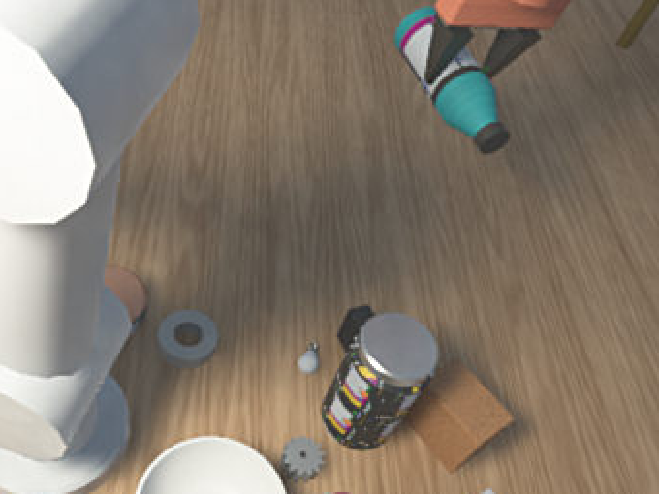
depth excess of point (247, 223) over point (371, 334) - 25.7 centimeters
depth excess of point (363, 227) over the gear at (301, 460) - 26.6 centimeters
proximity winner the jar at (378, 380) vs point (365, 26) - the jar at (378, 380)
